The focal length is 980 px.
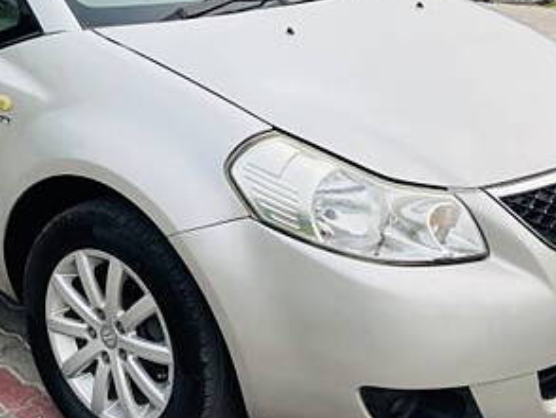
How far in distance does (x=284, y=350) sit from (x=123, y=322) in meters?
0.48

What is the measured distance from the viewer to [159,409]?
246cm

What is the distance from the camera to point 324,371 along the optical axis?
220cm

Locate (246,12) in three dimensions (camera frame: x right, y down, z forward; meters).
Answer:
(-0.09, -0.56, 2.78)

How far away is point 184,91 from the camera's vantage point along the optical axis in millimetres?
2323

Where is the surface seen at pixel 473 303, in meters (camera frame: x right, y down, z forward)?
(0.41, 0.20, 2.16)

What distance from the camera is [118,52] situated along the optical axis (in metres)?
2.45

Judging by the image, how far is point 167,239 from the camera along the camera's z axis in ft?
7.51

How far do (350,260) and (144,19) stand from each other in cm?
93

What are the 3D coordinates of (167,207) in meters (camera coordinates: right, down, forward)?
(-0.25, 0.00, 2.25)

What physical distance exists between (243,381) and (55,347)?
2.11ft

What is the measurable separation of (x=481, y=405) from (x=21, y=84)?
54.6 inches

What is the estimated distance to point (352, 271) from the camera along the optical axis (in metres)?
2.13

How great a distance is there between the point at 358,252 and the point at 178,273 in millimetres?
424

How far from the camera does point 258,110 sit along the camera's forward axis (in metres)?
2.28

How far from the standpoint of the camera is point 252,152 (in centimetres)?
222

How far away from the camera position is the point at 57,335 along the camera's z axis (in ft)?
8.73
